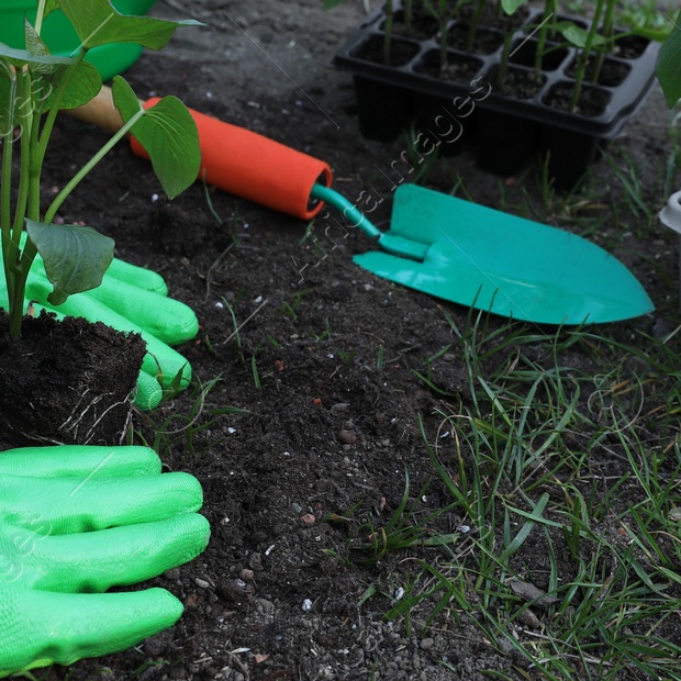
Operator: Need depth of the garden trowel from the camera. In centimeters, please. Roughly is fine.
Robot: 77 centimeters
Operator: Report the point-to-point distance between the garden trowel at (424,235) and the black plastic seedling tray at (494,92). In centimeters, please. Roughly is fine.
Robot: 9 centimeters
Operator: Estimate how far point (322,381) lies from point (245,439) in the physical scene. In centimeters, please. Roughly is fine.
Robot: 5 centimeters
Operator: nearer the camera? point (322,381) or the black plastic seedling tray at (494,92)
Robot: Point (322,381)
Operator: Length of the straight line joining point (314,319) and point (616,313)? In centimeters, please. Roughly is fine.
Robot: 14 centimeters
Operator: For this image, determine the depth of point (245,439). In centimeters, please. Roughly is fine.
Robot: 67 centimeters
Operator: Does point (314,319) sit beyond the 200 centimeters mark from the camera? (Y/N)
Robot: N
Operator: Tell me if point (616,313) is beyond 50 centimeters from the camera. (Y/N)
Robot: Y
